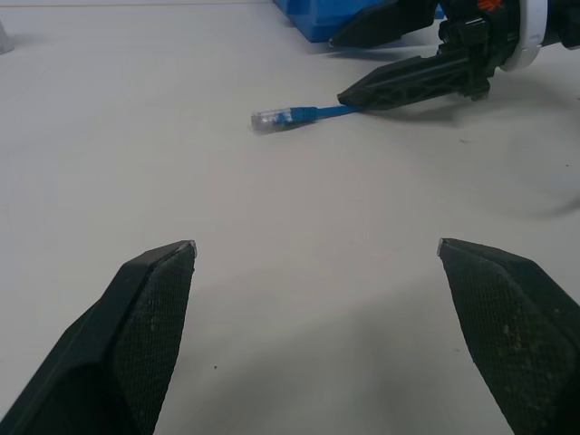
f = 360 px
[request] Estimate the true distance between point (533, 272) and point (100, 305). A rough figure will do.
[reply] 8 cm.
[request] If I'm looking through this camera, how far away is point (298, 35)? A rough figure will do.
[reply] 30 cm.
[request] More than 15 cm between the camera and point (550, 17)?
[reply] Yes.
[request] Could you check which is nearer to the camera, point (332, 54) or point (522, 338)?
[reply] Point (522, 338).
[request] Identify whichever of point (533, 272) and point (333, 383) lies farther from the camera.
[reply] Point (333, 383).
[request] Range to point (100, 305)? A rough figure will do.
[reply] 6 cm.
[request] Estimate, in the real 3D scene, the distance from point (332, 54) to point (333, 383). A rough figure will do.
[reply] 25 cm.
